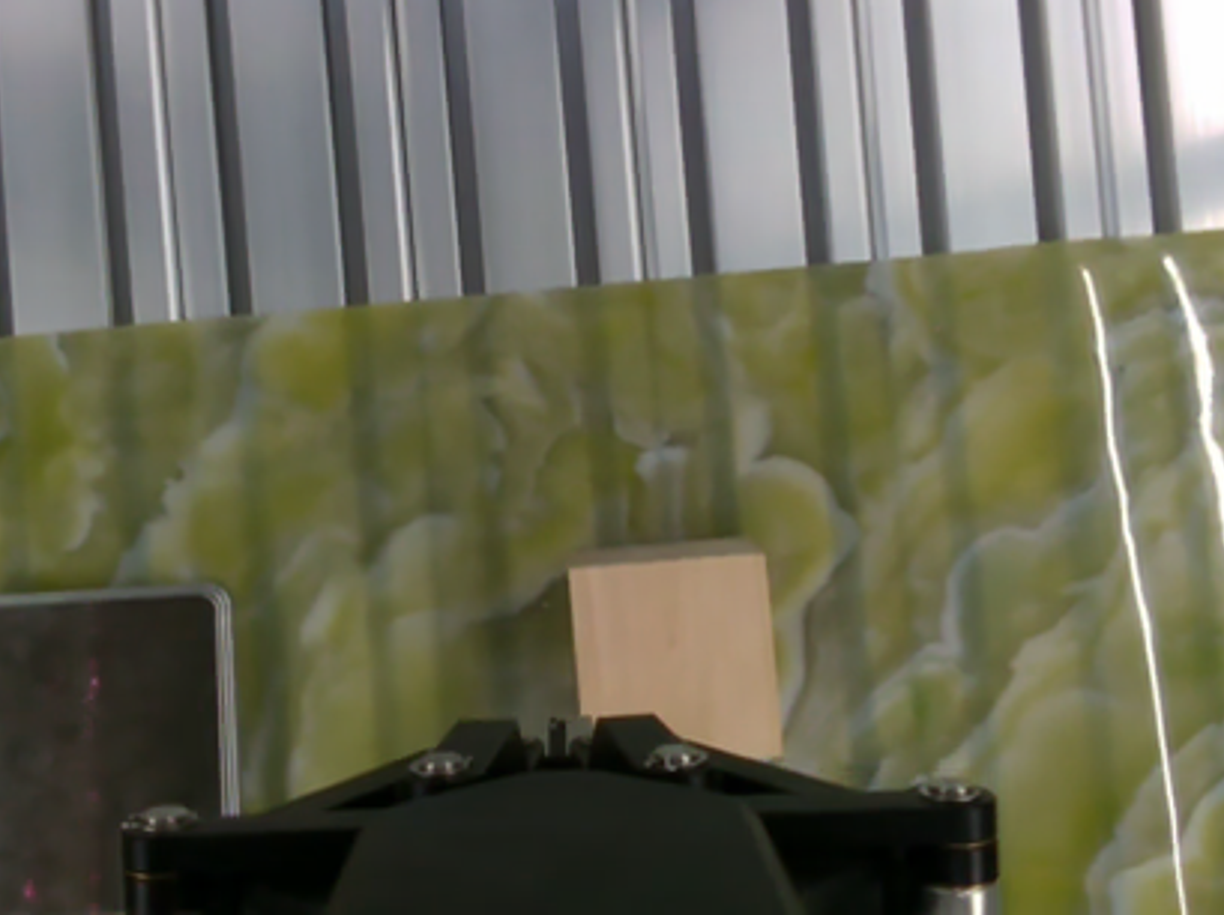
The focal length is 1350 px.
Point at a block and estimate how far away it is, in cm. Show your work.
Position in the image: (671, 629)
Opposite edges: (579, 665), (773, 646)
Size in the image = √((773 - 579)² + (665 - 646)²) = 195 px
Actual size ≈ 5.8 cm
Distance = focal length × actual size / size in the image = 1350 × 5.8 / 195 = 40.2 cm
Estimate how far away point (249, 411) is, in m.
0.459
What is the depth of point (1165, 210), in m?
0.467
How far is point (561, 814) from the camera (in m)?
0.126
